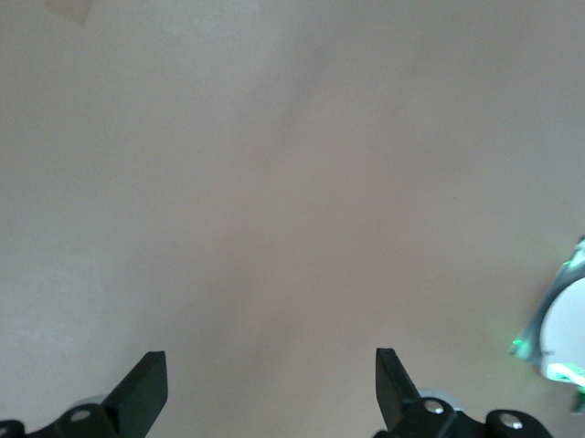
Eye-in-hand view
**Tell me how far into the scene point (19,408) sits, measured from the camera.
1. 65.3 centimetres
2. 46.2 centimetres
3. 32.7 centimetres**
3

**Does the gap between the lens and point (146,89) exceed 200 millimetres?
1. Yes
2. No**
1

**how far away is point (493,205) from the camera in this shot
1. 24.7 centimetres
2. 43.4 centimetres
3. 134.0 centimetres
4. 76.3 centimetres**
2

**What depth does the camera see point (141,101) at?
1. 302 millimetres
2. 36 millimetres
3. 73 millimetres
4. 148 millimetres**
1

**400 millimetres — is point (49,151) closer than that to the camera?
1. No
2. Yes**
2

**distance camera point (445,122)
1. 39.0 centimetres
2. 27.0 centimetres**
1

